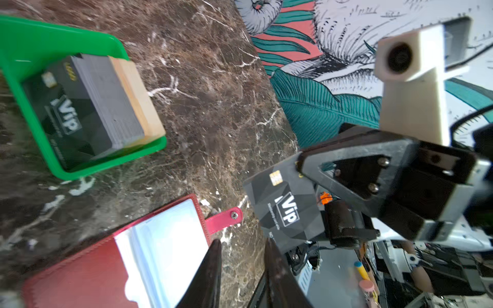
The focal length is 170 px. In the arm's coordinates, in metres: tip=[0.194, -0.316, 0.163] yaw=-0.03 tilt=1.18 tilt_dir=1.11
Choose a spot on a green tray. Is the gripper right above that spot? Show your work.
Green tray: at (39, 39)
Spot straight below the gripper: (140, 253)
Error right in the image: about -0.138 m
Error up in the image: about 0.154 m
Image right, in the arm's axes = (cos(yaw), sin(yaw)) = (cos(-0.03), sin(-0.03)) = (1.000, -0.030)
Image up, in the arm's axes = (-sin(yaw), cos(yaw)) = (0.030, 1.000)
Move = error right * image right + error up * image up = -0.138 * (1.000, -0.030) + 0.154 * (0.030, 1.000) = (-0.133, 0.158) m
Goal = tip + move = (0.194, -0.316) + (-0.133, 0.158) = (0.061, -0.158) m
Length of the move = sqrt((-0.133)^2 + 0.158^2) = 0.207 m
Lined up (within 0.02 m)? 0.207 >= 0.02, so no
